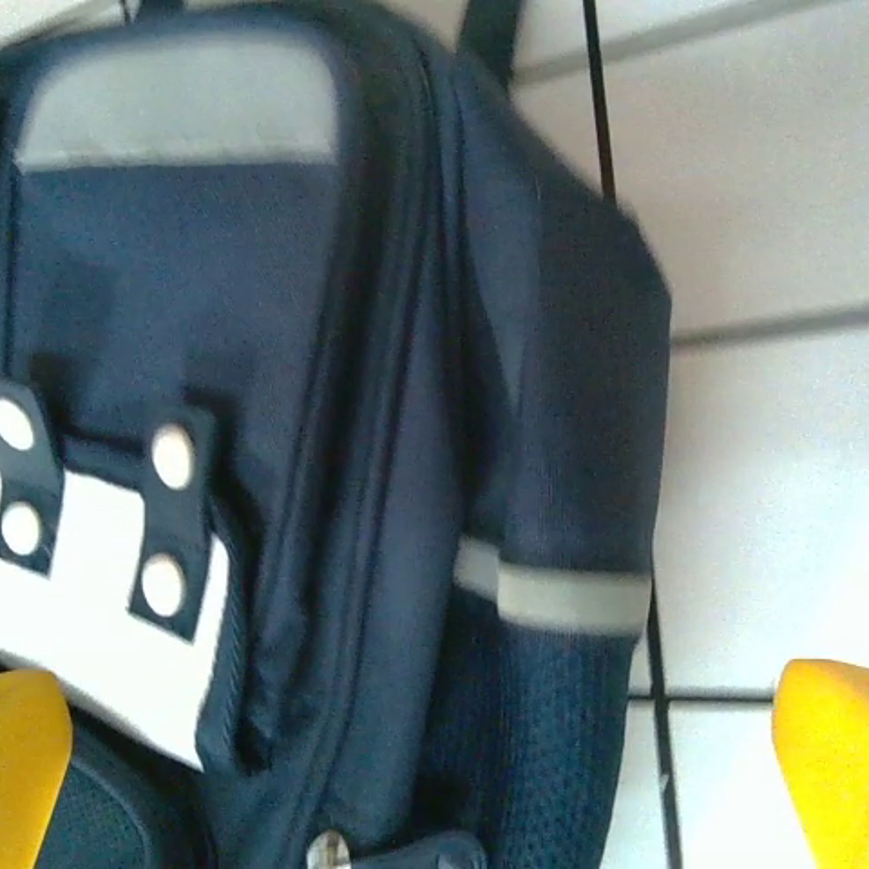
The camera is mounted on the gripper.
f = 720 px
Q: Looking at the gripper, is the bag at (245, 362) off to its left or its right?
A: left
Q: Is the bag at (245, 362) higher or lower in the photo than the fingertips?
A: higher
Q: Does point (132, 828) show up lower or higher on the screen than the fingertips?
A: lower
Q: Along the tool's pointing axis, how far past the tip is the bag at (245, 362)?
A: 95 mm
